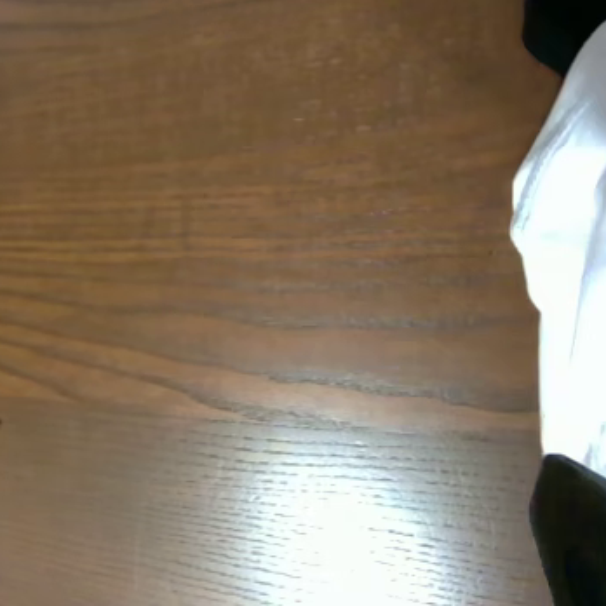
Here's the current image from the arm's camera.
- How far ahead of the fingertips, along the gripper's axis, is the black garment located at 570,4?
- 15.7 cm
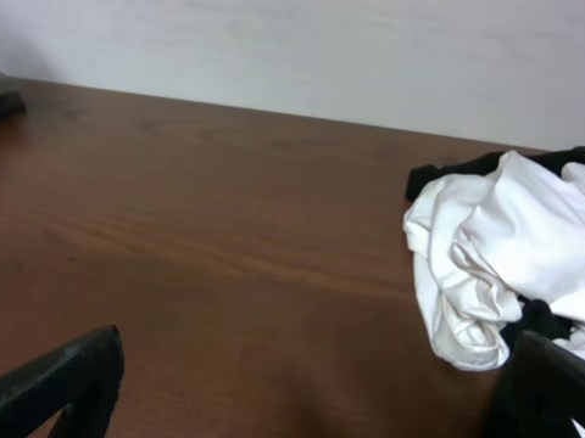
- How far ahead of the fingertips, along the gripper's axis, is the white garment located at 513,230?
- 17.8 cm
